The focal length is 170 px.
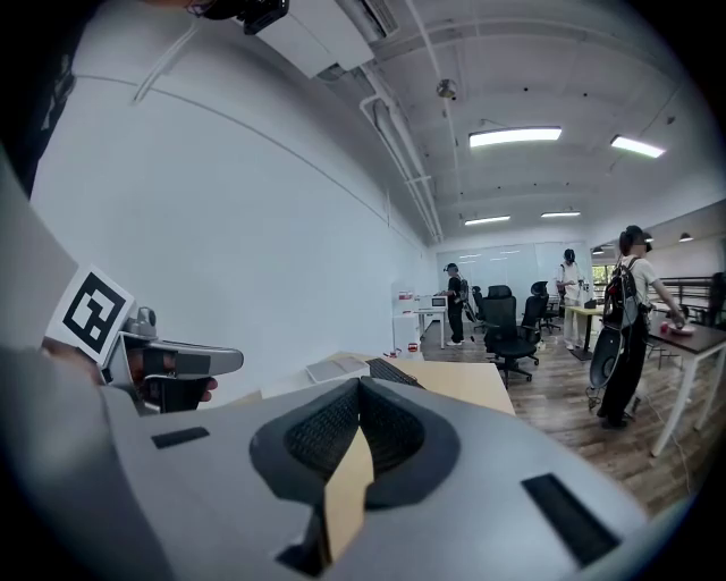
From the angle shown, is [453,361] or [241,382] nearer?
[241,382]

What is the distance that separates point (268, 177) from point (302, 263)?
0.520 meters

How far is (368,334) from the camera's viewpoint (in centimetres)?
159.8

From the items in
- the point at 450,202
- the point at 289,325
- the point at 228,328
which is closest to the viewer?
the point at 228,328

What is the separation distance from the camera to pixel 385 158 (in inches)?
90.70

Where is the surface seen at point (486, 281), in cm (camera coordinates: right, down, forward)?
(353.9, -31.3, 430.9)

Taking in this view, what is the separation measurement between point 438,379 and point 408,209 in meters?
3.527

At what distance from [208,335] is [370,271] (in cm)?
141.6

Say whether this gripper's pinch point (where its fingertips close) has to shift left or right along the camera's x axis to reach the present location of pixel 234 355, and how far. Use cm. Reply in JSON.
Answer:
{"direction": "left", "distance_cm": 13.4}

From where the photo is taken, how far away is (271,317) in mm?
778

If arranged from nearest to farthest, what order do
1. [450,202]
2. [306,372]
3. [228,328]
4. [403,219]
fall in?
[228,328]
[306,372]
[403,219]
[450,202]

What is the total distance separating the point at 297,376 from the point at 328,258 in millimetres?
776

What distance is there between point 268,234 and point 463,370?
1.182 m

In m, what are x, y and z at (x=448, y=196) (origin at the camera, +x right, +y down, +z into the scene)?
(2.294, -2.564, 3.959)

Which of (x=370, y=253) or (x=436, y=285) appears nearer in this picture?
(x=370, y=253)

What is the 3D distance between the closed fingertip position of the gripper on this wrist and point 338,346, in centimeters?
117.1

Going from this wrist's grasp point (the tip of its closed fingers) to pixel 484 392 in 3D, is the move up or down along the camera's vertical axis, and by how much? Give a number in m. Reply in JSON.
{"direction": "down", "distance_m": 0.333}

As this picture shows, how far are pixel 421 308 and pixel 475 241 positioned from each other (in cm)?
306.4

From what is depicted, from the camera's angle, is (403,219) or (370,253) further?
(403,219)

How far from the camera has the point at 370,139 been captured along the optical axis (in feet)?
6.297

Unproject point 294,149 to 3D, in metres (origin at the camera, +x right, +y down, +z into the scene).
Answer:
(-0.445, -0.938, 0.885)

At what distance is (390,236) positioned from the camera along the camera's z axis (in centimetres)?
228.0

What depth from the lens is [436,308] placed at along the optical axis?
305.8 centimetres

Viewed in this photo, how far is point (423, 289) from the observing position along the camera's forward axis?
13.228 feet

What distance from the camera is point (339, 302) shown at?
1259 millimetres

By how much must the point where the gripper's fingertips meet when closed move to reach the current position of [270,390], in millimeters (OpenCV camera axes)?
(-372, 351, 497)

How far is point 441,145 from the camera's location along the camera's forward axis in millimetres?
2283
